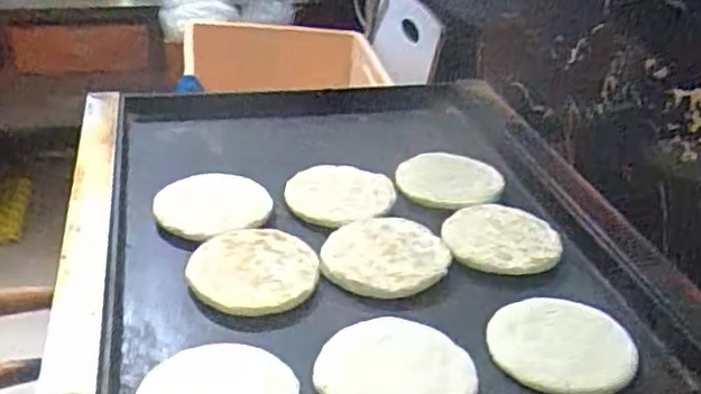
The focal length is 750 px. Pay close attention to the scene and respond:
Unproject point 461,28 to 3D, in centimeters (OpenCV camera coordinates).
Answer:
(22.3, -33.8, 150.4)

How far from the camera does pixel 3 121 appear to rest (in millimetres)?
2110

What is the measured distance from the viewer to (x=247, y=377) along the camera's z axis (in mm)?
615

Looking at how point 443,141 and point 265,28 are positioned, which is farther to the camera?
point 265,28

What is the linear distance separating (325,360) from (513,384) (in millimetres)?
159

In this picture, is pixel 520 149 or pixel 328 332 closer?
pixel 328 332

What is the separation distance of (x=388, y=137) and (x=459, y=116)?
4.09 inches

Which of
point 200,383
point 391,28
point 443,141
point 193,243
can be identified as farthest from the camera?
point 391,28

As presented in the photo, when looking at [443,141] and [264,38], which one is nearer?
[443,141]

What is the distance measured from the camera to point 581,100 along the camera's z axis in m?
0.915

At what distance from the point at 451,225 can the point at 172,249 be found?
0.974 ft

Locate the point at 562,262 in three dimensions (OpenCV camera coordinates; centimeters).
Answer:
(21.5, 6.6, 76.1)

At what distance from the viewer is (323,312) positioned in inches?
27.25

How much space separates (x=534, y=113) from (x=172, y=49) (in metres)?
1.021

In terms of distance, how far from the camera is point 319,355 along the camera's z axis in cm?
64.1

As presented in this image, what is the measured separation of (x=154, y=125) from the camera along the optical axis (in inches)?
40.25

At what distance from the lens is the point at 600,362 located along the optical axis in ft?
2.091

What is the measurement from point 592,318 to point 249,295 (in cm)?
31.5

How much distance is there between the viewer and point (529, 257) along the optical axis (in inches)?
30.23

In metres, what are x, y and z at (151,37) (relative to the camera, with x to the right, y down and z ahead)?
(-0.465, -0.373, 1.747)

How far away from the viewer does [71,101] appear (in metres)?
2.025

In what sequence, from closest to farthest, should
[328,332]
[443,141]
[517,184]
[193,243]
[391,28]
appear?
[328,332]
[193,243]
[517,184]
[443,141]
[391,28]

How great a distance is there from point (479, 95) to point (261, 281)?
0.479m
